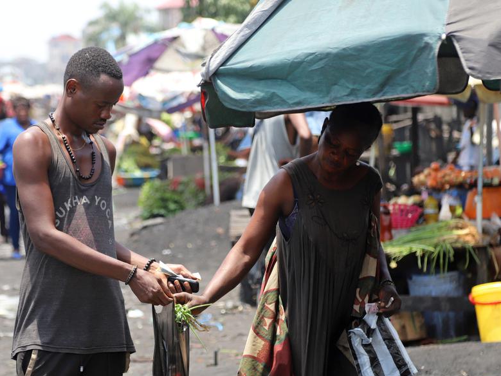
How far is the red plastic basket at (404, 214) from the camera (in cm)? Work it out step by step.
Endpoints: (390, 214), (422, 214)
Actual span ≈ 28.9 cm
Span in pixels = 422 − 390 = 32 px
Focal length ≈ 880 px
Depth = focal length × actual span / span in pixels = 880 × 28.9 / 32 = 794.8 cm
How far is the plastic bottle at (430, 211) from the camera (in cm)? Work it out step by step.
Endpoints: (431, 195), (429, 223)
Actual span ≈ 26.3 cm
Span in pixels = √((431 − 429)² + (223 − 195)²) = 28 px
Depth = focal length × actual span / span in pixels = 880 × 26.3 / 28 = 826.6 cm
